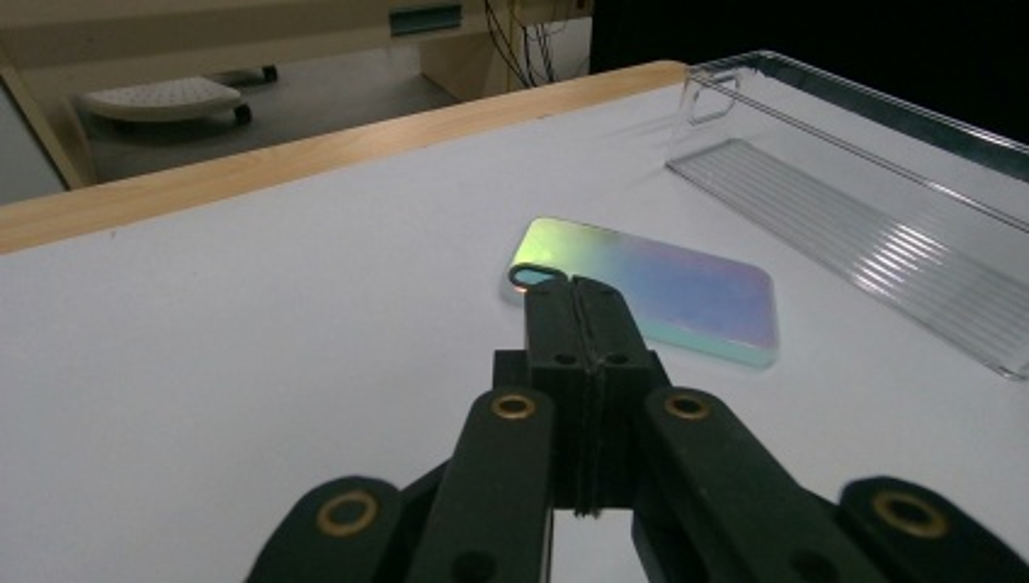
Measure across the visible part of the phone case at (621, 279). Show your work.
Actual span ~ 14.4 cm
Opposite edges: (518, 251), (776, 322)
Apparent span = sqrt((776 - 518)**2 + (322 - 251)**2) = 268 px
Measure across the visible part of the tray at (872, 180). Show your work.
Actual span ~ 12.1 cm
Opposite edges: (830, 268), (925, 110)
Apparent span = sqrt((925 - 830)**2 + (268 - 110)**2) = 184 px
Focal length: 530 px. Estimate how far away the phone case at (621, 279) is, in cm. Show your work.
Depth = focal length * actual span / apparent span = 530 * 14.4 / 268 = 28.5 cm
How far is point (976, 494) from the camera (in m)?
0.217
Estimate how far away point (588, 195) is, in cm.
37.0
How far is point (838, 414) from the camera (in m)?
0.243
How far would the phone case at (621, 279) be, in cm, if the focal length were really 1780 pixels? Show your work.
Depth = focal length * actual span / apparent span = 1780 * 14.4 / 268 = 95.6 cm
